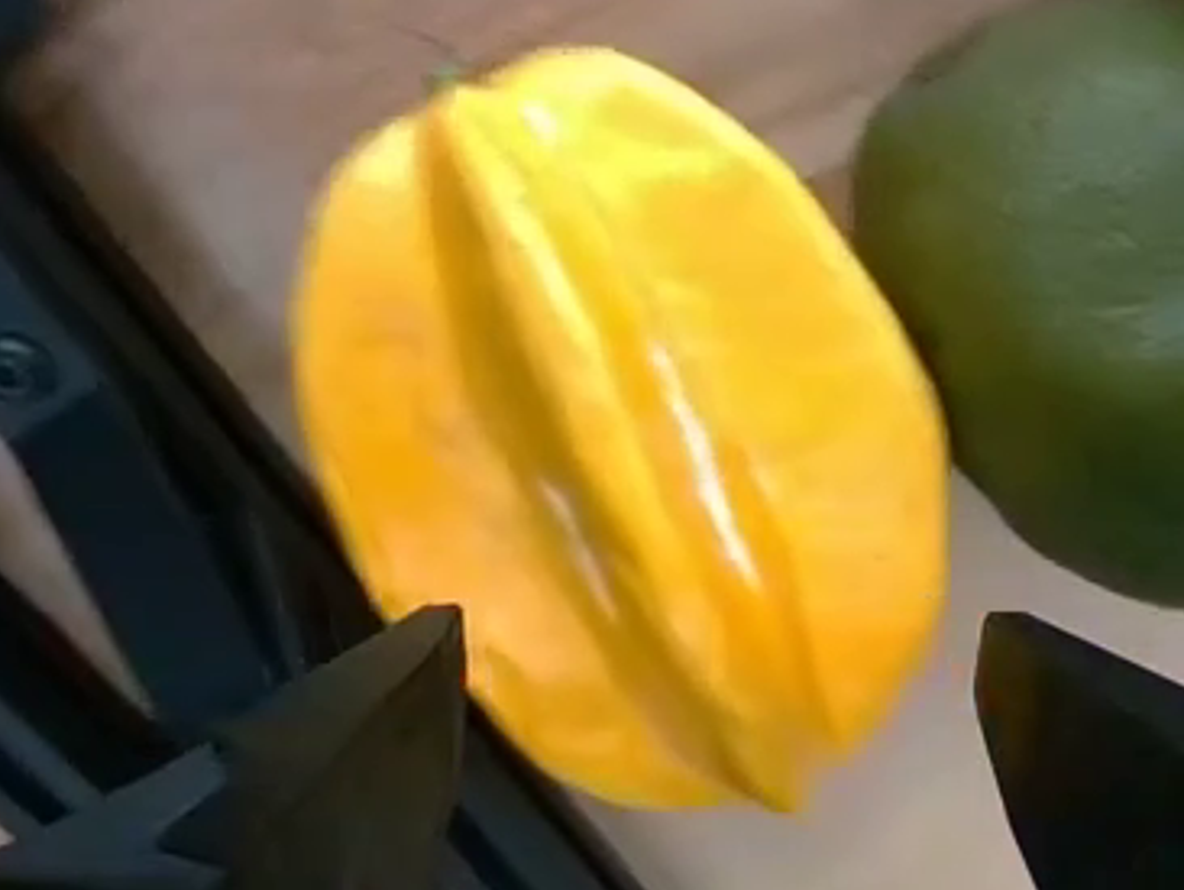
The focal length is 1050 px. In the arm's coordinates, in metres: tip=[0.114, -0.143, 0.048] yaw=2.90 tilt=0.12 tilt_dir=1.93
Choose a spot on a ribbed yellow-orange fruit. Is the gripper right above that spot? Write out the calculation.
Ribbed yellow-orange fruit: pixel (625, 419)
Where the gripper would land: (719, 560)
Offset right in the picture ≈ -0.011 m
Offset up in the picture ≈ 0.018 m
Picture right, in the arm's axes = (cos(yaw), sin(yaw)) = (cos(2.90), sin(2.90)) = (-0.971, 0.239)
Picture up, in the arm's axes = (-sin(yaw), cos(yaw)) = (-0.239, -0.971)
Move = offset right × picture right + offset up × picture up = -0.011 × (-0.971, 0.239) + 0.018 × (-0.239, -0.971) = (0.006, -0.020) m
New position = tip + move = (0.114, -0.143) + (0.006, -0.020) = (0.120, -0.163) m
Distance to move = √(0.006² + (-0.020)²) = 0.021 m
Lined up (within 0.02 m)? 0.021 ≥ 0.02, so no
